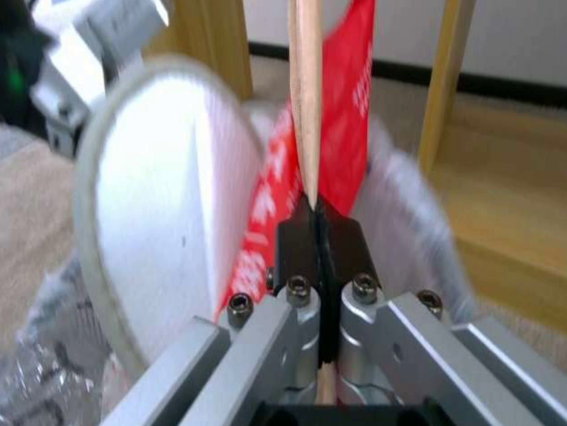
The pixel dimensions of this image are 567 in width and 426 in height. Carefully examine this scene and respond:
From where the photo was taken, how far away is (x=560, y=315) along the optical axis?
1.398 feet

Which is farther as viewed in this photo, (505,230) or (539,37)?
(539,37)

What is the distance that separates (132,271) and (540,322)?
58.7 centimetres

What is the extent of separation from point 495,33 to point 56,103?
103.9 centimetres

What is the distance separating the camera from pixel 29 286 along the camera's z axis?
0.664m

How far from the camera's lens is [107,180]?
10.4 cm

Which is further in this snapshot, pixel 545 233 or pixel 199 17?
pixel 199 17

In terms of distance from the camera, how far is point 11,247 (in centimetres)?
76.0

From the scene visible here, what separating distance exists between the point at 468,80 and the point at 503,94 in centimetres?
10.1

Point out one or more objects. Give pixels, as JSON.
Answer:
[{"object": "white slipper", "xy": [159, 197]}, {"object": "red wrapper", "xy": [346, 117]}, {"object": "wooden stick", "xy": [305, 88]}]

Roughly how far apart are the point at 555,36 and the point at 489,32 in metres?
0.147

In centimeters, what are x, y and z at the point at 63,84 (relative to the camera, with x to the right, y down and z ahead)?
(-10.5, -4.6, 13.7)

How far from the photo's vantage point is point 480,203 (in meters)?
0.493

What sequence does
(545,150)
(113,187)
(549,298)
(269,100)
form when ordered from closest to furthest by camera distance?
1. (113,187)
2. (549,298)
3. (545,150)
4. (269,100)

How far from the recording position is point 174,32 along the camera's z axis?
0.747 meters

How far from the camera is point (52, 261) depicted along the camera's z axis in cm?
70.7

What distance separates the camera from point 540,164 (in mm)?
530

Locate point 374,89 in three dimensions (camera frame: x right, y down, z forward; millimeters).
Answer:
(317, -322, 1004)
